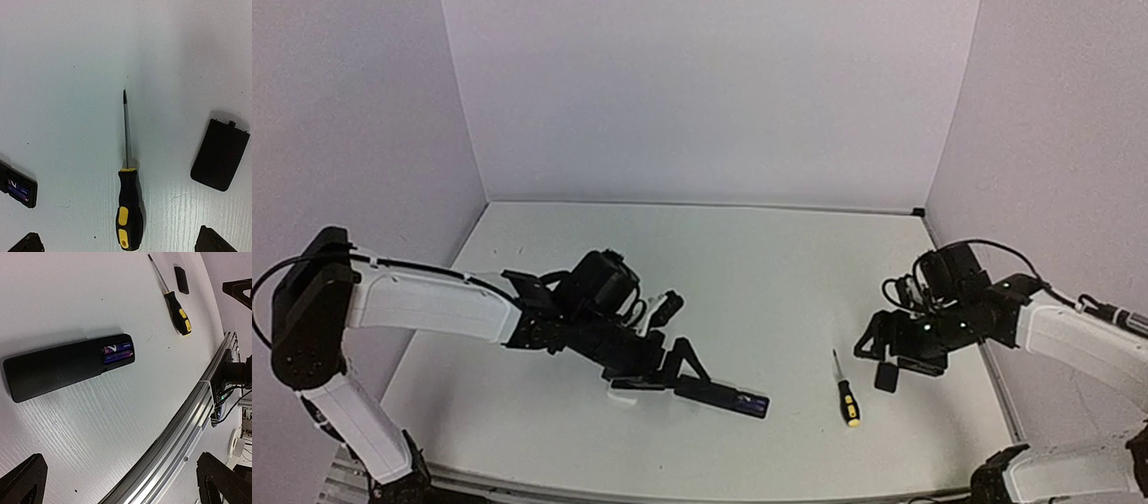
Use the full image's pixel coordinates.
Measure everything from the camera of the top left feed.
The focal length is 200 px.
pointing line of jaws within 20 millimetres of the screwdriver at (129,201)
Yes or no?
no
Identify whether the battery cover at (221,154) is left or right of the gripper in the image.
The battery cover at (221,154)? right.
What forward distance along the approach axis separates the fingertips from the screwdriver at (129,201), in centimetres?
7.8 centimetres.
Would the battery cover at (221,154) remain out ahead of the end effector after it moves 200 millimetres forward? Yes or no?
no
